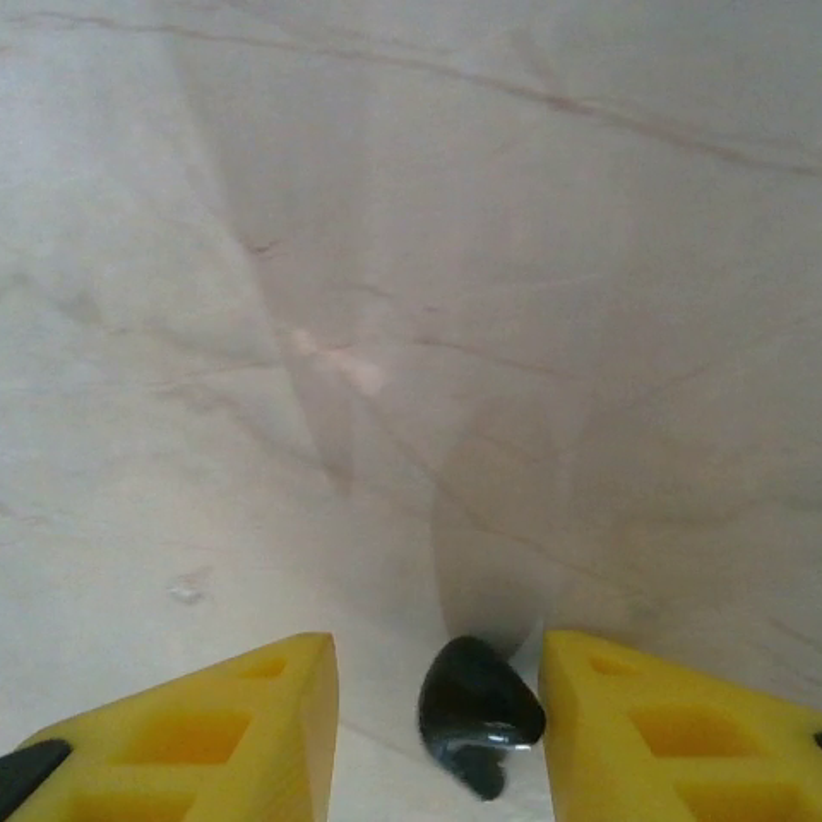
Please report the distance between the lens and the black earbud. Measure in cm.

8.6

